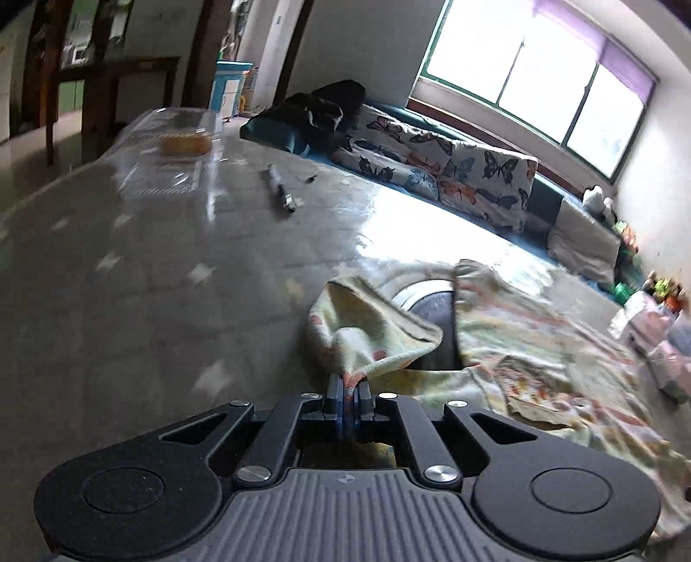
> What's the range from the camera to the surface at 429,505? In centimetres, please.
5.2 centimetres.
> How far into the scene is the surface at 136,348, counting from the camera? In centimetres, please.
17.4 centimetres.
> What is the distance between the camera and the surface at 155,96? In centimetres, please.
175.8 centimetres.
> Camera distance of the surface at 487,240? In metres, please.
0.491 metres.
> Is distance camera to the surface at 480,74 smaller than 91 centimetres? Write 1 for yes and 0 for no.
0
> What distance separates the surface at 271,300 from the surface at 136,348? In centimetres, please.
10.9 centimetres.
